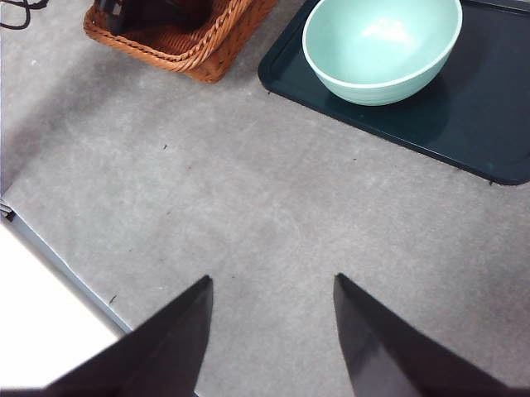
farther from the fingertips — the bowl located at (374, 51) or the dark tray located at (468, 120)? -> The bowl
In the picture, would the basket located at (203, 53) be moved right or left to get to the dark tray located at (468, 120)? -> Right
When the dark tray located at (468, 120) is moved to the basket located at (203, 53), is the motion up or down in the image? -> Up
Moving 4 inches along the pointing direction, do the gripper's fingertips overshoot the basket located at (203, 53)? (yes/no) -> No
